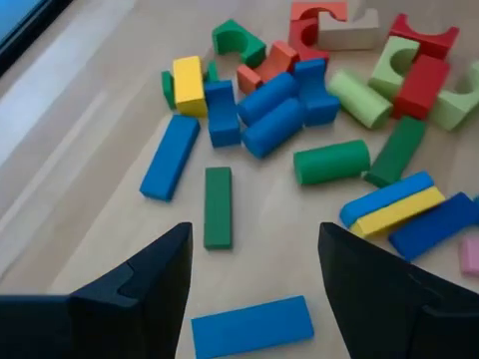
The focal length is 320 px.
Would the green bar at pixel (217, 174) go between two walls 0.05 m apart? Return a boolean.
True
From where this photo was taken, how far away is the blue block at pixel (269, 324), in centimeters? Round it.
Maybe 24 cm.
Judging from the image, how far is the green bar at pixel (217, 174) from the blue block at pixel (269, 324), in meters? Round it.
Looks like 0.14 m.
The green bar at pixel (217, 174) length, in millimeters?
My estimate is 75 mm.
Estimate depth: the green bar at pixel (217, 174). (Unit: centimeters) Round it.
Around 30 cm.
